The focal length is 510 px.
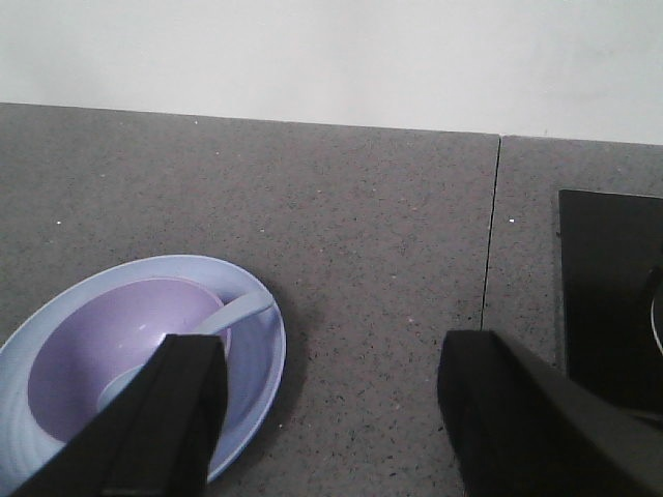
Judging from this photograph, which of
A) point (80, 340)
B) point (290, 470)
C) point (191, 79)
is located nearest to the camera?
point (290, 470)

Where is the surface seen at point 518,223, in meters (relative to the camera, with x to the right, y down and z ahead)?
(0.178, -0.010, 0.489)

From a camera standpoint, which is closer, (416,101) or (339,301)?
(339,301)

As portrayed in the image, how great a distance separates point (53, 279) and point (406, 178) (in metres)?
0.371

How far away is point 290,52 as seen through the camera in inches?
24.26

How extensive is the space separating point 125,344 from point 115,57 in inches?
18.11

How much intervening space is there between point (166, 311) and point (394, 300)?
18.5cm

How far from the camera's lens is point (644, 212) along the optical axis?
0.477 metres

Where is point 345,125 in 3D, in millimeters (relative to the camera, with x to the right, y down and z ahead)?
(18, -139, 659)

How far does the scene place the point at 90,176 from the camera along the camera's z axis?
628 mm

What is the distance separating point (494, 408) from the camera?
8.7cm

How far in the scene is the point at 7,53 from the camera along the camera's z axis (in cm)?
74.8

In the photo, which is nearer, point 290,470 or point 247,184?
point 290,470

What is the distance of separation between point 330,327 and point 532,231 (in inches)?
8.37

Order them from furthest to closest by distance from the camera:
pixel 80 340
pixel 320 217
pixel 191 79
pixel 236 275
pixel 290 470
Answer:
pixel 191 79
pixel 320 217
pixel 236 275
pixel 80 340
pixel 290 470

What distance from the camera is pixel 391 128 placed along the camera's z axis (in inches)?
25.24

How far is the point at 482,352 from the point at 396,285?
1.128 feet

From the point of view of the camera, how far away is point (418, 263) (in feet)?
1.513

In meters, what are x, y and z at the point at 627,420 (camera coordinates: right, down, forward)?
(0.045, 0.029, 0.079)

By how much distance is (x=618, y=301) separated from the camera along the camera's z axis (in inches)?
15.85

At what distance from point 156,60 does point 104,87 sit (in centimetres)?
11.2

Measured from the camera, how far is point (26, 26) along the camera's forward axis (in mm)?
705

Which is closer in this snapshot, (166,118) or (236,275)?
(236,275)
